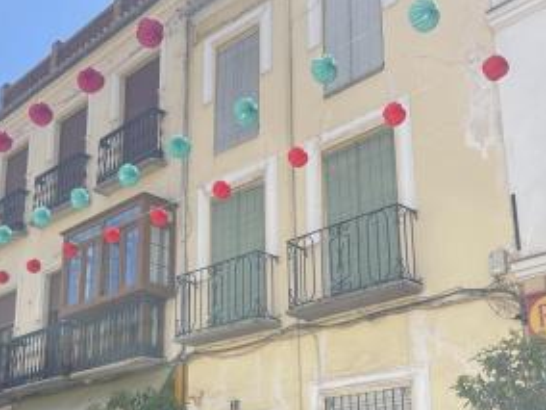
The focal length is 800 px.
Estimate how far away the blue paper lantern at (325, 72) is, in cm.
759.0
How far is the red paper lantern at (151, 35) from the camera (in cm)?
730.9
